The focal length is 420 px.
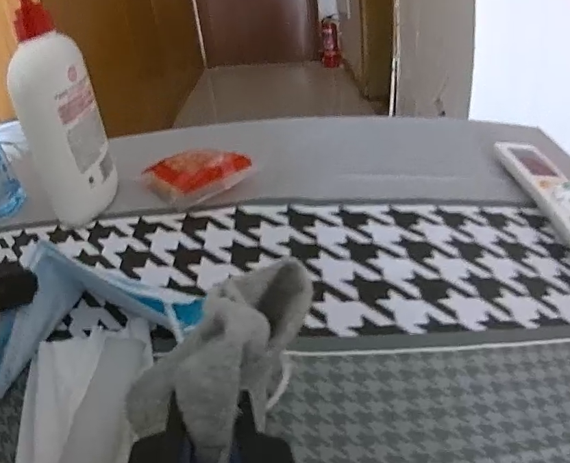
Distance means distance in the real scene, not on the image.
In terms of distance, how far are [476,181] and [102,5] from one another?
5.674 feet

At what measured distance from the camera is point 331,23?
321.4 cm

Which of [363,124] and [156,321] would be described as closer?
[156,321]

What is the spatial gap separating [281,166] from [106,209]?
146 mm

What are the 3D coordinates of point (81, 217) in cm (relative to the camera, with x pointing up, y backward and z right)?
(1.4, -29.0, -15.2)

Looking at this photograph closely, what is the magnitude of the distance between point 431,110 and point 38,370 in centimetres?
159.5

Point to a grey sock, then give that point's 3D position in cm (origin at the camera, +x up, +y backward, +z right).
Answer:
(236, 348), at (-2.9, -10.0, -1.2)

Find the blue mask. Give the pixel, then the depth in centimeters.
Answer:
(44, 322), 19.8 centimeters

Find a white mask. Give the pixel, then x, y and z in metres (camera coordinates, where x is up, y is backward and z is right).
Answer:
[78, 411], at (-0.082, -0.164, -0.094)

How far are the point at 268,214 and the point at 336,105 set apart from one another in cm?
247.4

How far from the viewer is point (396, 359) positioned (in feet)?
0.62

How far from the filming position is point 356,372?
0.18 meters

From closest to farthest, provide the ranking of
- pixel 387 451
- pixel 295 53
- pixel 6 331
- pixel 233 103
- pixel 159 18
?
pixel 387 451
pixel 6 331
pixel 159 18
pixel 233 103
pixel 295 53

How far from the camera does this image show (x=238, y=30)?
3387 mm

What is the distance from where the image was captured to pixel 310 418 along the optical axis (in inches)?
6.52

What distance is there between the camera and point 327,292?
227 millimetres

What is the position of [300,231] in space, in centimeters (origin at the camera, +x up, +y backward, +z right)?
(0.0, -27.2, 1.0)

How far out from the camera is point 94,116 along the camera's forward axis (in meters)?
0.29

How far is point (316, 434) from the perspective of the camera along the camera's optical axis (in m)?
0.16

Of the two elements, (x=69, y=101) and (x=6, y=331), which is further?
(x=69, y=101)
